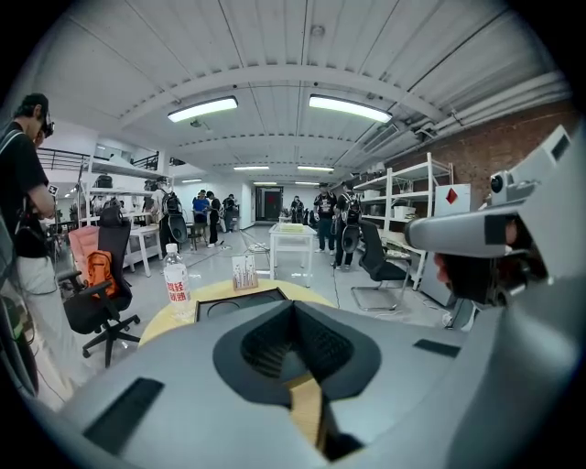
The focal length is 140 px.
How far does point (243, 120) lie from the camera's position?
226.0 cm

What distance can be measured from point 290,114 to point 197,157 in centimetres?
348.6

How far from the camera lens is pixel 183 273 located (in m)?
0.31

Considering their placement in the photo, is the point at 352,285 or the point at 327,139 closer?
the point at 352,285

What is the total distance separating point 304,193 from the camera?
16.766 ft

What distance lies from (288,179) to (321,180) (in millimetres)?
1288

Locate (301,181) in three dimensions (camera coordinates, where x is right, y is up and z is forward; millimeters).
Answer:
(379, 1921, 4924)

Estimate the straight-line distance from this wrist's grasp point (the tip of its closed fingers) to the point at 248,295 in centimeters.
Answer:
32.4

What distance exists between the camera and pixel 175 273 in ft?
0.96

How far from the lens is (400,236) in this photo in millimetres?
2025

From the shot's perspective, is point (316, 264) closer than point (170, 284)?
No

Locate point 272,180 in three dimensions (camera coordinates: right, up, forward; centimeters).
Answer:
(-72.9, 201.4, 505.2)

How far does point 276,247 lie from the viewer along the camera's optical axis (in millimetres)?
1780

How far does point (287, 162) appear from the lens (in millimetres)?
4855

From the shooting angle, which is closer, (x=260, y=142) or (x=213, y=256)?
(x=213, y=256)

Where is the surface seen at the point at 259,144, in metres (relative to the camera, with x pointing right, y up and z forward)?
(-0.874, 2.451, 3.349)

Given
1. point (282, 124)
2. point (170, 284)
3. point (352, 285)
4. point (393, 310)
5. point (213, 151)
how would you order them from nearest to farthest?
1. point (170, 284)
2. point (393, 310)
3. point (352, 285)
4. point (282, 124)
5. point (213, 151)

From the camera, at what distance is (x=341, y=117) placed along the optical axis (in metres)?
2.10

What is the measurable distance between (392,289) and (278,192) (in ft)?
15.20

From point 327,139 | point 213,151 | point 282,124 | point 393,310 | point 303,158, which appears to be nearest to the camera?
point 393,310

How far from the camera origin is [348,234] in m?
2.37

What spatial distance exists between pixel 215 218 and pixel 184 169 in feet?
10.14

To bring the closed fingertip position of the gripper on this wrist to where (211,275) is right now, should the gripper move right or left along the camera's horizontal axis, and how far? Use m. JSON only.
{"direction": "left", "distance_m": 1.320}

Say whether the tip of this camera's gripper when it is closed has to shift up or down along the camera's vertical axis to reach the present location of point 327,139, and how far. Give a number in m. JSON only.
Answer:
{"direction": "up", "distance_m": 2.412}

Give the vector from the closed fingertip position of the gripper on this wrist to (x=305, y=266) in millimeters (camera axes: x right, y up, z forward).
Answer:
(259, -577, 2493)

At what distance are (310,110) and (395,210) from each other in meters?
2.39

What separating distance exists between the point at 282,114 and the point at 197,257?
3392 millimetres
